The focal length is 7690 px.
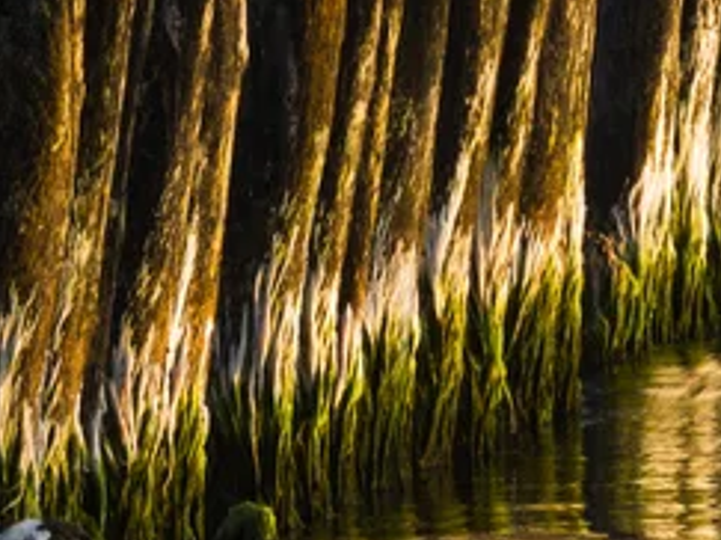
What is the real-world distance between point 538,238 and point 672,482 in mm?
1369

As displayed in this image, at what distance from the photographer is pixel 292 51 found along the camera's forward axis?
57.5 ft

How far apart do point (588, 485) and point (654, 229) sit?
3.40 meters

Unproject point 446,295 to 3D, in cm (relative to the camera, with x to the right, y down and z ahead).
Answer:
(22, 6, 1959)

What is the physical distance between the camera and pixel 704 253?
23.5 metres

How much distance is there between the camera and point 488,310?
20139 millimetres

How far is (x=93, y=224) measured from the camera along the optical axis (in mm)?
15786

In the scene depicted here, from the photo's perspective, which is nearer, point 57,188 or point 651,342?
point 57,188

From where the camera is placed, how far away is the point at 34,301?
15.2 m

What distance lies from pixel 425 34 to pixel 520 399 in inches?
74.1

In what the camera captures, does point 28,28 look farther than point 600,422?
No

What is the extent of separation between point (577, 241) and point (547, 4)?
1.02 m

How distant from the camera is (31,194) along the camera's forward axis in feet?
50.0

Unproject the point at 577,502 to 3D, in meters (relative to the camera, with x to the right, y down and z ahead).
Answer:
(0.54, 0.58, 19.19)

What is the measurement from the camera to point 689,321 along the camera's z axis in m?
23.5

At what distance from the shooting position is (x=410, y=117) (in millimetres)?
18968

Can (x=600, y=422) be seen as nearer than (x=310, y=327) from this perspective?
No

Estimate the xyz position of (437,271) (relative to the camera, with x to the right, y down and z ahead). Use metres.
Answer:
(0.20, 0.00, 19.48)

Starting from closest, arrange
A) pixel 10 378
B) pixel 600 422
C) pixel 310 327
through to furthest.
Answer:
1. pixel 10 378
2. pixel 310 327
3. pixel 600 422

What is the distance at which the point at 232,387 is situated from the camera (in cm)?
1743

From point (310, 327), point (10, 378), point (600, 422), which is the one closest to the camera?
point (10, 378)

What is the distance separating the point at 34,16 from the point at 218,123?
4.74ft

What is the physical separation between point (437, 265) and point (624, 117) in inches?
125
